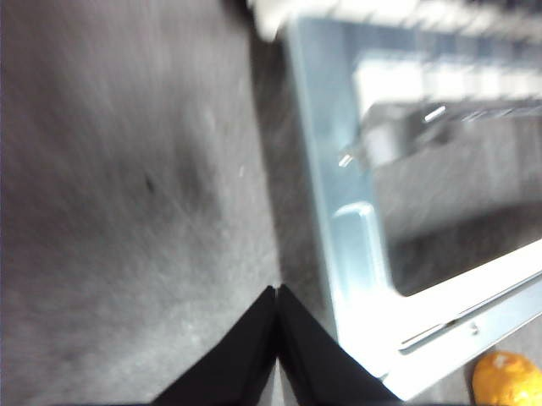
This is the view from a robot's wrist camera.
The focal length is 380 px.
If I drew a straight line from the point at column 291, row 117 to the grey table seen at column 128, row 211, how long would it be (inches)? Answer: 3.5
If I drew a straight line from the point at column 403, row 143 to the point at column 61, row 269, how long would it be (inches)? Answer: 5.5
If I drew a straight line from the point at column 207, row 392 to the point at column 419, row 266, how long would it be (inches)? Answer: 7.6
If I drew a straight line from the point at column 162, row 68 to the point at column 490, row 280, how long would it be (inches)? Answer: 7.6
